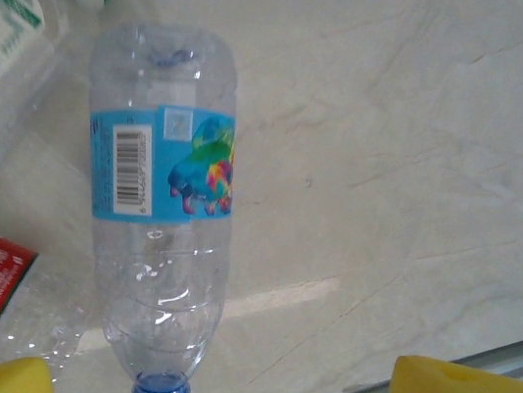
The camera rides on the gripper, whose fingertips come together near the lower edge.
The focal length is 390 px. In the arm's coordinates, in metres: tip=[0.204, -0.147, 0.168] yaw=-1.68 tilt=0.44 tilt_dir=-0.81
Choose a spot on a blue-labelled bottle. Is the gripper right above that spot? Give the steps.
Blue-labelled bottle: at (163, 241)
Where the gripper would land: (163, 287)
Gap right in the image ≈ 0.000 m
Gap up in the image ≈ 0.022 m
Image right, in the arm's axes = (cos(yaw), sin(yaw)) = (cos(-1.68), sin(-1.68)) = (-0.109, -0.994)
Image up, in the arm's axes = (-sin(yaw), cos(yaw)) = (0.994, -0.109)
Move = gap right × image right + gap up × image up = 0.000 × (-0.109, -0.994) + 0.022 × (0.994, -0.109) = (0.022, -0.002) m
New position = tip + move = (0.204, -0.147) + (0.022, -0.002) = (0.226, -0.149) m
Distance to move = √(0.022² + (-0.002)²) = 0.022 m
Lined up (within 0.02 m)? 0.022 ≥ 0.02, so no
